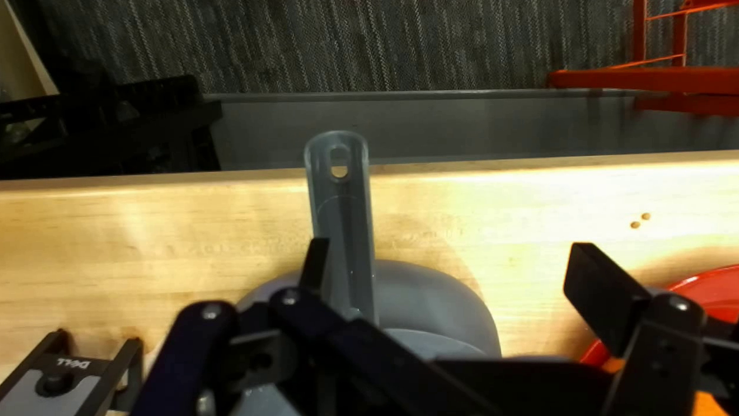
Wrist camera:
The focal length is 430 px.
Which of these is closer to the viewer: pixel <171, 316> or pixel <196, 30>?
pixel <171, 316>
How far away does pixel <500, 25> sit from the point where this was shot? (Unit: cm)
119.1
From where the camera sits, does pixel <414, 104> lie nearer than pixel <218, 198>?
no
How far from the camera would you say pixel <211, 199> is? (Unit: cm)
29.2
Estimate the distance between the camera and pixel <464, 89>. (Unit: cm)
124.2
Distance between pixel <196, 30> and pixel <500, 25> please
(Unit: cm)
83.4
Based on this photo, what's the distance between pixel <464, 89> and pixel <171, 316>? (Unit: cm)
109.9
